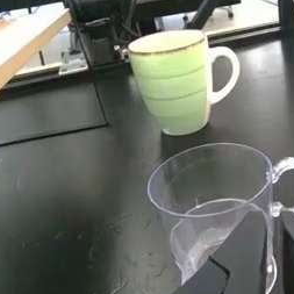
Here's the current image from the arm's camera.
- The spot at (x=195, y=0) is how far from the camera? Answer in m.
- 1.135 m
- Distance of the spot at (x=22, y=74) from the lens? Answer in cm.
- 80.5 cm
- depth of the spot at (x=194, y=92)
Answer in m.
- 0.414 m
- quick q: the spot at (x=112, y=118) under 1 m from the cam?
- Yes
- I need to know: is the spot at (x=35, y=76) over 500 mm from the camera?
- Yes
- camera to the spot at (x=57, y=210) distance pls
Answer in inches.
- 14.7 in
